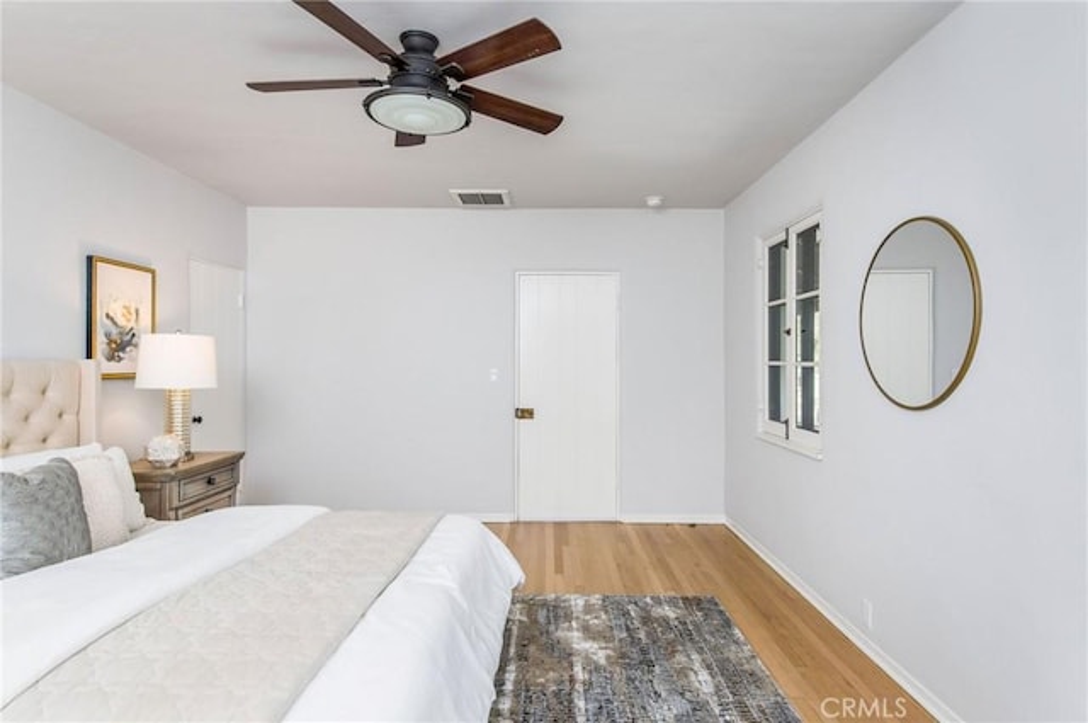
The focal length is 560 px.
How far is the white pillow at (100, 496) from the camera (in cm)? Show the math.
Edges: (91, 455), (112, 546)
Physical span ~ 36.4 cm
Span in pixels = sqrt((112 - 91)**2 + (546 - 455)**2) = 93 px
Distance from the camera = focal length * physical span / span in pixels = 560 * 36.4 / 93 = 219.2 cm
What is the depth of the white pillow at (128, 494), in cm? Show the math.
Edges: (112, 446), (140, 530)
Physical span ~ 38.2 cm
Span in pixels = sqrt((140 - 112)**2 + (530 - 446)**2) = 89 px
Distance from the camera = focal length * physical span / span in pixels = 560 * 38.2 / 89 = 240.4 cm
